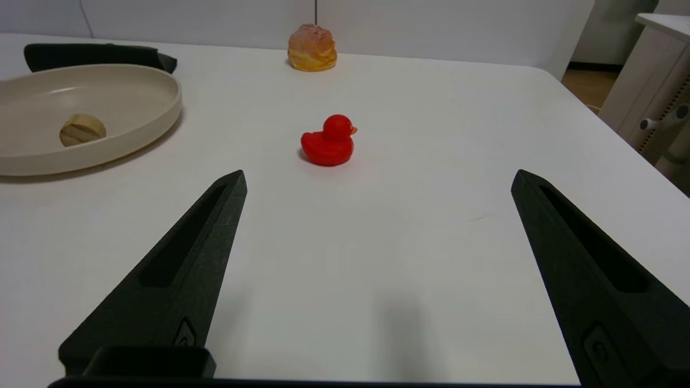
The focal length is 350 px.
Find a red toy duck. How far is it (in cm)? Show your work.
Position in the image: (329, 140)
Edges: (308, 158), (353, 129)
Apparent size = sqrt((353 - 308)**2 + (158 - 129)**2) = 54 px
Physical size ~ 5.2 cm
Distance = focal length * physical size / apparent size = 350 * 5.2 / 54 = 33.7 cm
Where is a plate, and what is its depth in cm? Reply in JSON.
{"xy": [135, 97], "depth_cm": 42.3}
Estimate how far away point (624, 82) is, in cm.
137.5
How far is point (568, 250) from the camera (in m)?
0.092
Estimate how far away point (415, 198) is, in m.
0.311
